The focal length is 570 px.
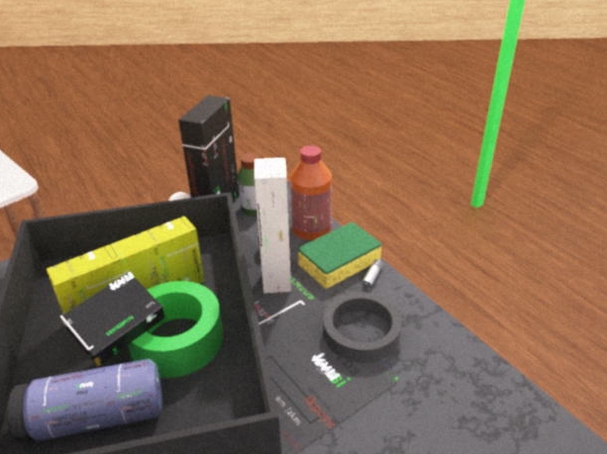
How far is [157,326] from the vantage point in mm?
748

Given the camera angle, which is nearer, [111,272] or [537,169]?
[111,272]

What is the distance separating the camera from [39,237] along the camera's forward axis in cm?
83.3

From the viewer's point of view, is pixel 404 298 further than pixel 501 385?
Yes

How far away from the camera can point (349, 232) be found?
851 mm

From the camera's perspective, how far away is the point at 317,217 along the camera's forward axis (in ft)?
2.840

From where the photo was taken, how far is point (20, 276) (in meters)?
0.760

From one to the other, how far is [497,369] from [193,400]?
36.2 centimetres

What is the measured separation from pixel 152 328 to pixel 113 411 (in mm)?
155

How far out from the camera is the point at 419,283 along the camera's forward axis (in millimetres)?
2099

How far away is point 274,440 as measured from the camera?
1.895 ft

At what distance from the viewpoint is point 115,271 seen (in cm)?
71.6

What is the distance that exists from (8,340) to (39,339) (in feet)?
0.162

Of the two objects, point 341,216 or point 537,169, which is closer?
point 341,216

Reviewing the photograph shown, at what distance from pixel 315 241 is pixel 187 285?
0.201 metres

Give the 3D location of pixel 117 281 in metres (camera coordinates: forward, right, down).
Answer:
(0.685, -0.223, 0.065)

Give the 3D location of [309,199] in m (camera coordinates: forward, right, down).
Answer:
(0.844, 0.009, -0.041)
